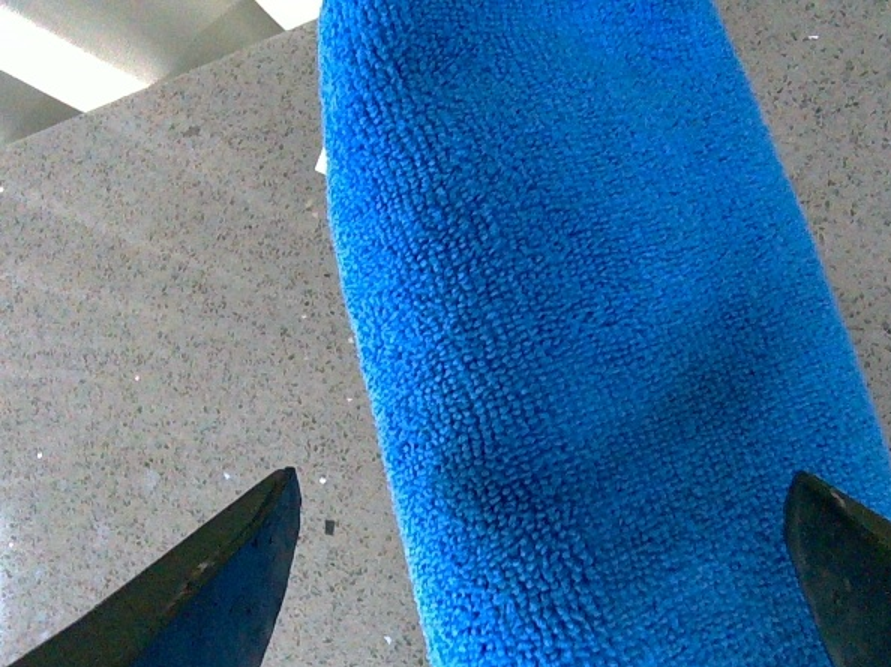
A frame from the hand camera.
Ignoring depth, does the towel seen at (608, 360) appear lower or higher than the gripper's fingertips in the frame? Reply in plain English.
In the frame, the towel seen at (608, 360) appears higher than the gripper's fingertips.
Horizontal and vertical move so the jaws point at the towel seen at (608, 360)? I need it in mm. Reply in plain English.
In the wrist camera view, aligning the jaws with the towel seen at (608, 360) takes a move of 16 millimetres to the right and 12 millimetres up.
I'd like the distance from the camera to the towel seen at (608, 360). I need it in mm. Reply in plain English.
In this image, the depth of the towel seen at (608, 360) is roughly 117 millimetres.
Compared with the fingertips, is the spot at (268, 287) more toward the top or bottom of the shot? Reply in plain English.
The spot at (268, 287) is closer to the top edge than the fingertips.
